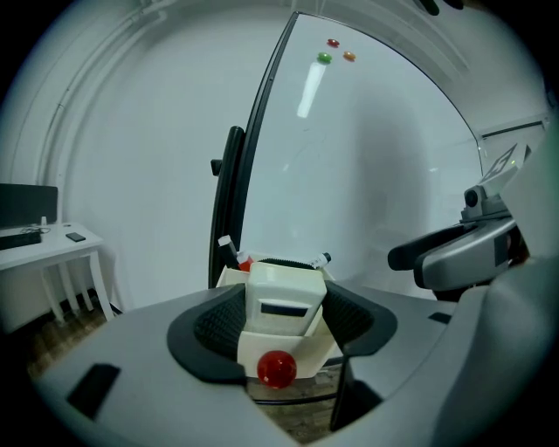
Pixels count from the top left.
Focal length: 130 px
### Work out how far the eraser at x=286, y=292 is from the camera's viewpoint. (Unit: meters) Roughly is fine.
0.07 meters.

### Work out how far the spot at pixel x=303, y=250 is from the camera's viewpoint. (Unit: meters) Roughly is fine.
0.18 meters.

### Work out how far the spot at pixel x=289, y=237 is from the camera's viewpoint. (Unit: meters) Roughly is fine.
0.18 meters.

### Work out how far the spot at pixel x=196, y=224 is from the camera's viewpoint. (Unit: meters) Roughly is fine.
0.17 meters.

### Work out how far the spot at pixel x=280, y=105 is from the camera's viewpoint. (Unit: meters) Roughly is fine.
0.16 meters.

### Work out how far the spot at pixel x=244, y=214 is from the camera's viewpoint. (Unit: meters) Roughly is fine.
0.18 meters.

